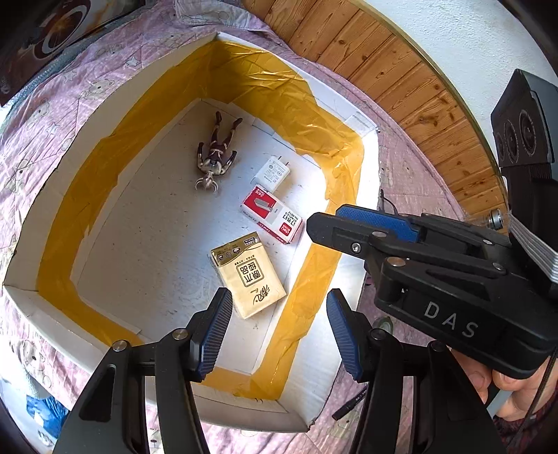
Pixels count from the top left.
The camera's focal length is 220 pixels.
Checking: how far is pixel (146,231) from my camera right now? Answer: Pixel (146,231) sits about 8 in away.
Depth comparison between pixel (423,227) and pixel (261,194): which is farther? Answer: That's pixel (261,194).
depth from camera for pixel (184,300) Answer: It's about 8 in away.
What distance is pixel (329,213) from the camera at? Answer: Its depth is about 9 in.
